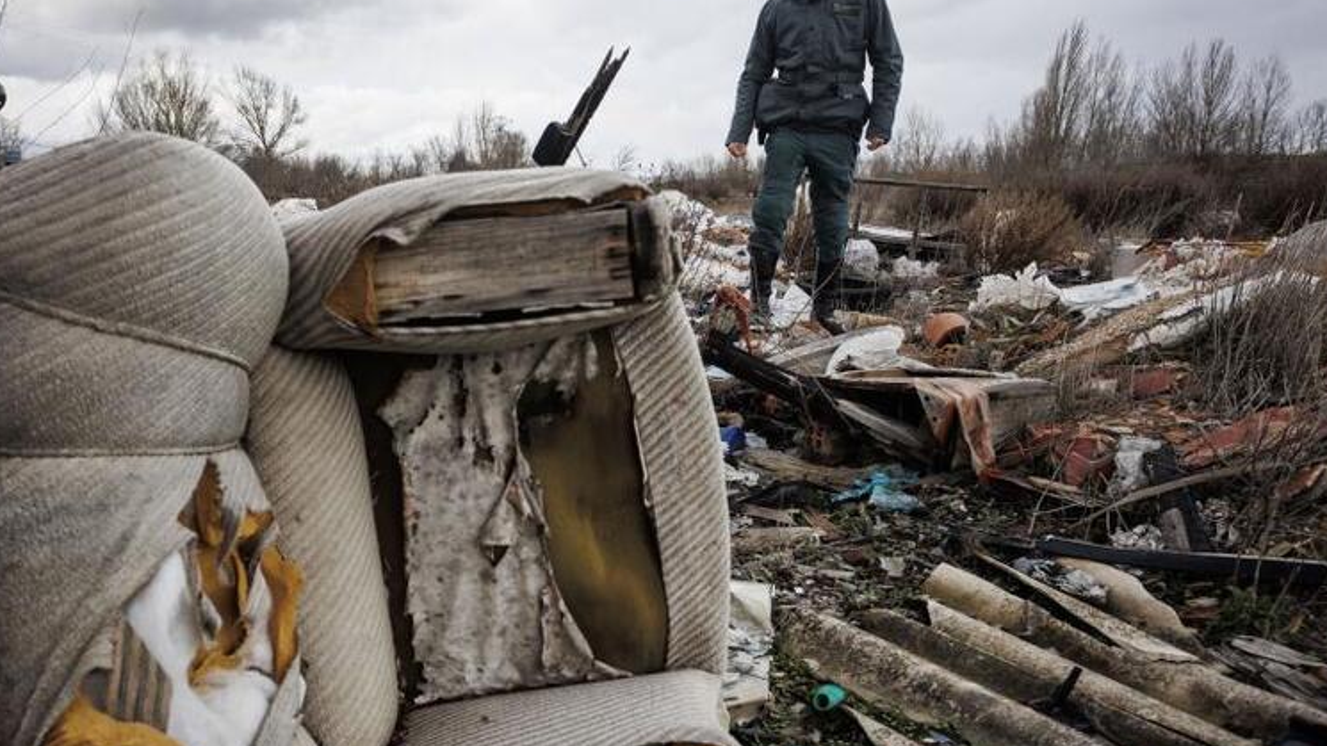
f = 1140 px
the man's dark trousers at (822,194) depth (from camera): 4.5 m.
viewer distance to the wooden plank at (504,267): 1.5 m.
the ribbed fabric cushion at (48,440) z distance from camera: 1.2 m.
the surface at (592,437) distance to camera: 1.7 m.
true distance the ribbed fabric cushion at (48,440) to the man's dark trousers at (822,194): 3.8 m.
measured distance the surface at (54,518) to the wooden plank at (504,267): 0.6 m.
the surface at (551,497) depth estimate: 1.7 m.
